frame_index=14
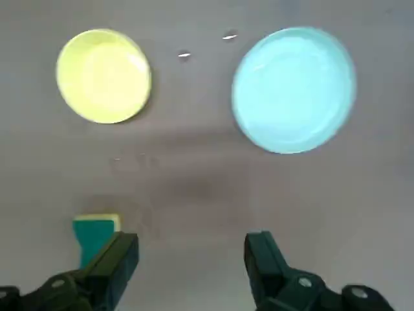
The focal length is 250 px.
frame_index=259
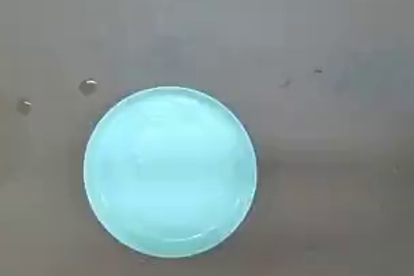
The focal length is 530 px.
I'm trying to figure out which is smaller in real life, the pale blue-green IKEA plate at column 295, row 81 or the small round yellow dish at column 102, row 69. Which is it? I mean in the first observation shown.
small round yellow dish

